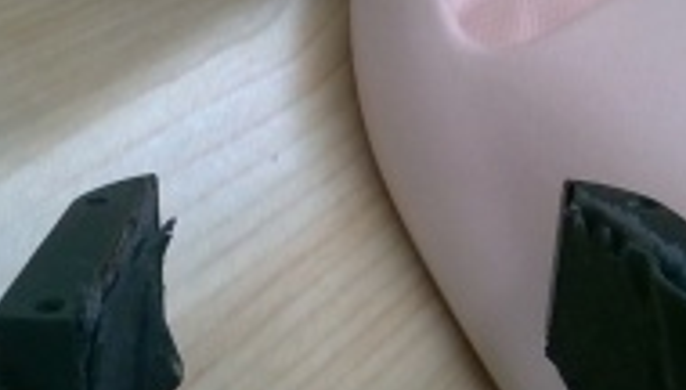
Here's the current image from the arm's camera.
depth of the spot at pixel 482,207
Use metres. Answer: Approximately 0.158 metres
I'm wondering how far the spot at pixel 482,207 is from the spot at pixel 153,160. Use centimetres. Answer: Approximately 6.8 centimetres
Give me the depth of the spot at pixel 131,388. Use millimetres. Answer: Approximately 83 millimetres
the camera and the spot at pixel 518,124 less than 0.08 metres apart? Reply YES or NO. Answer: NO
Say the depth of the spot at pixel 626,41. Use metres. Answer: Approximately 0.155 metres
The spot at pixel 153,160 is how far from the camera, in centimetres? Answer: Approximately 16.2 centimetres
